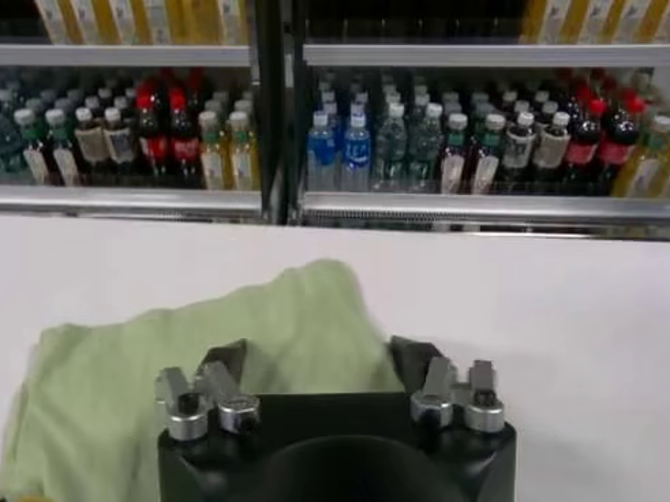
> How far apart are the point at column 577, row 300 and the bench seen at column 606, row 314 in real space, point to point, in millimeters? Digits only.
16
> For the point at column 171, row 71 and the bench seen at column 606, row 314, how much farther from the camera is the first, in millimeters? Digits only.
834
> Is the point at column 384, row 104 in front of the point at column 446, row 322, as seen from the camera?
no
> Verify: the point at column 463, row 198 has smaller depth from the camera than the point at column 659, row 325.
no
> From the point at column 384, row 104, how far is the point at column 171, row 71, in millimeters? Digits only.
534
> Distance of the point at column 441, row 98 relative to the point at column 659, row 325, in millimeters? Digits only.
920
